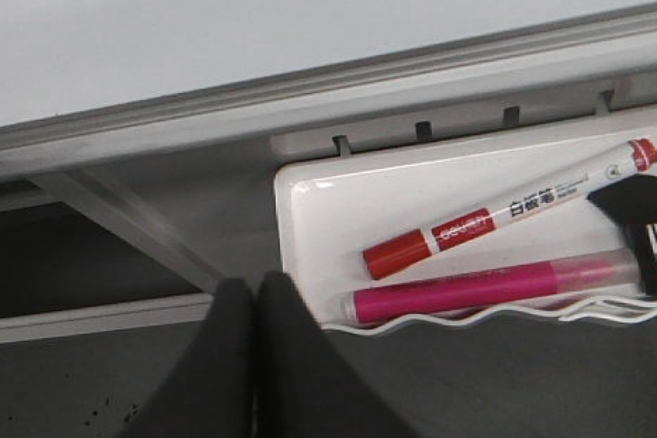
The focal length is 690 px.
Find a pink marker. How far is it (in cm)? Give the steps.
Position in the image: (570, 275)
Endpoints: (344, 309), (636, 264)
Size in the image = √((636 − 344)² + (309 − 264)²) = 295 px
True size ≈ 13.2 cm
Depth = focal length × true size ÷ size in the image = 690 × 13.2 ÷ 295 = 30.9 cm
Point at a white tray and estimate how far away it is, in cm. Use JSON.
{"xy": [345, 204], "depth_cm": 35.4}
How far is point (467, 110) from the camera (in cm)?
31.8
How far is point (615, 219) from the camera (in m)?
0.324
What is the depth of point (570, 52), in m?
0.199
